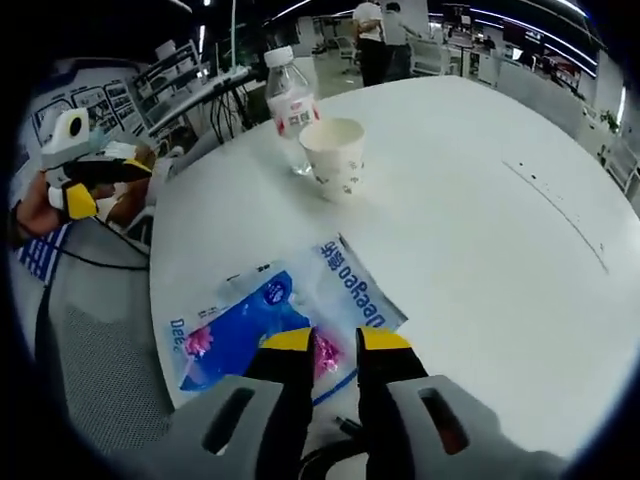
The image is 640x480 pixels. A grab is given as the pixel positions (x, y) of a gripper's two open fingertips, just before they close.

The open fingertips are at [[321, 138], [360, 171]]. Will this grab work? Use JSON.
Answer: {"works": false, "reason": "blocked"}

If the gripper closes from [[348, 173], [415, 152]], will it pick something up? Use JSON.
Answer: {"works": false, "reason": "finger_hits_object"}

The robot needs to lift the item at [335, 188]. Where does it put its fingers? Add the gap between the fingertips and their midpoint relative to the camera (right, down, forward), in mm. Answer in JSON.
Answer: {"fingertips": [[296, 164], [374, 151]], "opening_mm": 87, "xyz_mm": [6, -84, 219]}

